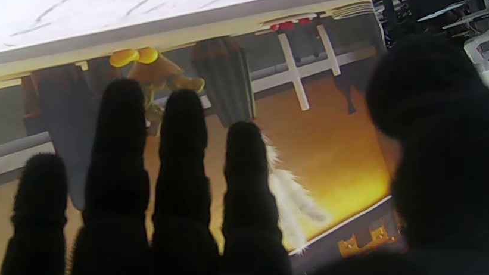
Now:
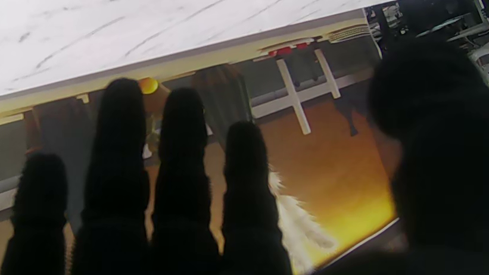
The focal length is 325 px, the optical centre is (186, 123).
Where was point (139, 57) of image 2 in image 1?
[141, 18]
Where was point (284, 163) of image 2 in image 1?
[281, 138]
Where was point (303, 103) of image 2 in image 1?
[303, 79]
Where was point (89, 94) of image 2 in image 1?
[88, 62]
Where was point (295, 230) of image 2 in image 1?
[288, 203]
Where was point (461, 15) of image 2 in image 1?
[465, 0]
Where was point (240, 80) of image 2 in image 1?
[241, 53]
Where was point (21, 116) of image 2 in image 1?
[19, 81]
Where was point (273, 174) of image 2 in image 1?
[270, 148]
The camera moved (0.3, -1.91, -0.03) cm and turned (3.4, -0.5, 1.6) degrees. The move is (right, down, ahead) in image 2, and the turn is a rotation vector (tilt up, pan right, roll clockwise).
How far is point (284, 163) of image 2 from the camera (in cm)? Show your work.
Same point in image 1: (281, 138)
Lens distortion: small
Corrected for the turn = (281, 138) rotated by (-3.4, 0.5, -1.6) degrees = (285, 155)
Parallax in y = 155 - 163 = -8 px, too small to triangulate
Depth by eye ≈ 71.9 cm
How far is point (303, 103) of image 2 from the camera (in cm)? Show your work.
Same point in image 1: (303, 79)
Lens distortion: small
Corrected for the turn = (303, 79) rotated by (-3.4, 0.5, -1.6) degrees = (304, 95)
Parallax in y = 95 - 103 = -8 px, too small to triangulate
Depth by eye ≈ 77.1 cm
